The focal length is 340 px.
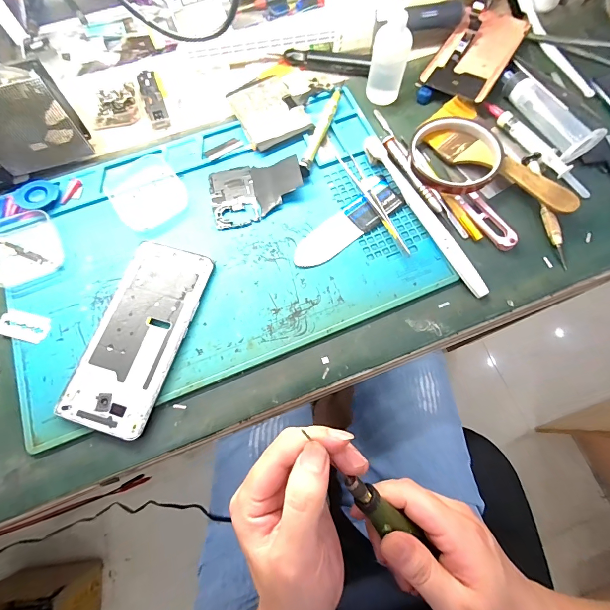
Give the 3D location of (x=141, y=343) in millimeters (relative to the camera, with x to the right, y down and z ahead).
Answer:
(-133, 31, 277)

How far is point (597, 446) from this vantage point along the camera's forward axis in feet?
2.859

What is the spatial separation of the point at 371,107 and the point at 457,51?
0.381 ft

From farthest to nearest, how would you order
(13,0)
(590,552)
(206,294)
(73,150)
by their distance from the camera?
(590,552)
(13,0)
(73,150)
(206,294)

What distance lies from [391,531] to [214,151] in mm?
359

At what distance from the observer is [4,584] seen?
2.415 ft

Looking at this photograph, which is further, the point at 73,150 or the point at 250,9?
the point at 250,9

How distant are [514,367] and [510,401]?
3.99 inches

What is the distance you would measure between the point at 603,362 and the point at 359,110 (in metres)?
0.959

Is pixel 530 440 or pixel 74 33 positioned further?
pixel 530 440

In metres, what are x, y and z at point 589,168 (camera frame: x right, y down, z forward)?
(0.282, -0.136, 0.335)

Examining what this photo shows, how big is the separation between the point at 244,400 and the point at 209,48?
15.59 inches

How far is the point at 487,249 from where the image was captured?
0.311m

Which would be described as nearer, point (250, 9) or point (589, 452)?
point (250, 9)

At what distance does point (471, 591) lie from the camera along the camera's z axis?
0.204 metres

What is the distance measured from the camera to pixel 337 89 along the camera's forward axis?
36.1cm

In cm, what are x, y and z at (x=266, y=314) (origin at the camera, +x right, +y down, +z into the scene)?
(-3.3, 0.8, 29.2)

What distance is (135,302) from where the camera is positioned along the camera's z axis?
0.946ft

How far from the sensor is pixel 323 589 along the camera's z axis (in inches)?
7.25

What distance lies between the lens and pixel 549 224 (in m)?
0.311

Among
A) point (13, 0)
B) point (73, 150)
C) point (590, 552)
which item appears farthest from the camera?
point (590, 552)

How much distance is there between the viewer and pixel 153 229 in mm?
317

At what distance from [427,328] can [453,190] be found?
0.453 feet
